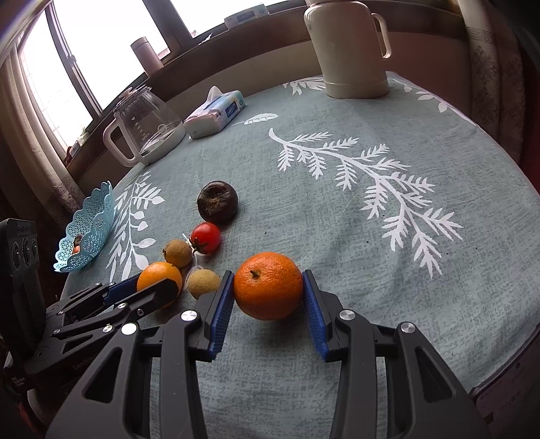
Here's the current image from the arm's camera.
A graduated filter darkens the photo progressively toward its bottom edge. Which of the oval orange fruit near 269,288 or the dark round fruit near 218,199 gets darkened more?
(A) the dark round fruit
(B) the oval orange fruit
B
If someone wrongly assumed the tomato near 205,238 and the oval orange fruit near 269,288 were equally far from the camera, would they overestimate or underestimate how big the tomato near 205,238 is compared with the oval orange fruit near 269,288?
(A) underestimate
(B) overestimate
A
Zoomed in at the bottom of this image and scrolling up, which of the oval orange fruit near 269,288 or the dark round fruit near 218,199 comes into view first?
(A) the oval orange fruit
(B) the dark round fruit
A
